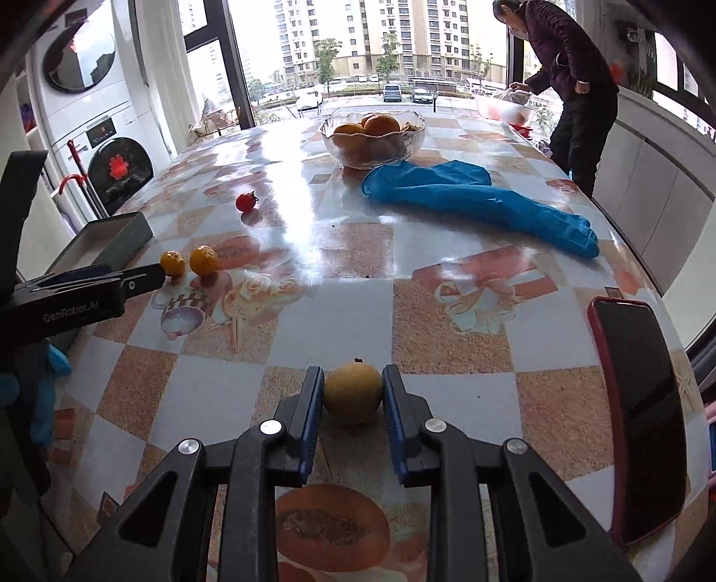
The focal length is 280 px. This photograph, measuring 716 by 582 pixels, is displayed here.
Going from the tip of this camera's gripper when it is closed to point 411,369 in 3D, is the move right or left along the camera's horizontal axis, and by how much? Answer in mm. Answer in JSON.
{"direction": "right", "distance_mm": 29}

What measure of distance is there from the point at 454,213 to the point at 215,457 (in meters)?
0.231

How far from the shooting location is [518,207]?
7.18 inches

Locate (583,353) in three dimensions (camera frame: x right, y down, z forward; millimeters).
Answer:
(140, 28, 119)

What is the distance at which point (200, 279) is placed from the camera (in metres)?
0.194

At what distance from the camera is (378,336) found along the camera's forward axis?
0.146m

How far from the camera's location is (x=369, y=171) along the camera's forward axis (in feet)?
0.923

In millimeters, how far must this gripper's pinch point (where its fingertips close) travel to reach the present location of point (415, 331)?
44

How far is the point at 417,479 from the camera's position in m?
0.062

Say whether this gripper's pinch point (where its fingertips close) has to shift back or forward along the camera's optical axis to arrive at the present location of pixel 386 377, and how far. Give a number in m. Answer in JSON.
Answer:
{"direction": "back", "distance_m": 0.022}

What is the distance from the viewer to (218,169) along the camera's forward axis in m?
0.364

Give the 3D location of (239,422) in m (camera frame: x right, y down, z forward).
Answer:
(-0.056, 0.058, 0.121)

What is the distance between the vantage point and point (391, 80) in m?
2.491

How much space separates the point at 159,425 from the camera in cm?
11.9

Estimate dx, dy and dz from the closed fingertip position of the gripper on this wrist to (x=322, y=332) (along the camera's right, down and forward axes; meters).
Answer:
(-0.017, -0.022, 0.022)

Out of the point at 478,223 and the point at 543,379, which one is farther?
the point at 478,223

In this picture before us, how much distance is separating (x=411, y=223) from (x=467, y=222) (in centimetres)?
4.7

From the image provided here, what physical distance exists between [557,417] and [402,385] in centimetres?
8.9

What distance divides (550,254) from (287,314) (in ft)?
0.661

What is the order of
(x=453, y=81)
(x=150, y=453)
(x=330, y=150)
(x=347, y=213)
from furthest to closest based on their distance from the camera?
(x=453, y=81) → (x=330, y=150) → (x=347, y=213) → (x=150, y=453)

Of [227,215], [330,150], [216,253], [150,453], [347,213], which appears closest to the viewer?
[150,453]

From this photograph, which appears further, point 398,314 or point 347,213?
point 347,213

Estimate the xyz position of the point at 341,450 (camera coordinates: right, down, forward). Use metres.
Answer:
(-0.004, 0.063, 0.110)

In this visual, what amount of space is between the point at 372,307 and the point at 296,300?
0.047 meters

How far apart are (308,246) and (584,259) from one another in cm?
22.9

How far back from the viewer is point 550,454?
0.299 feet
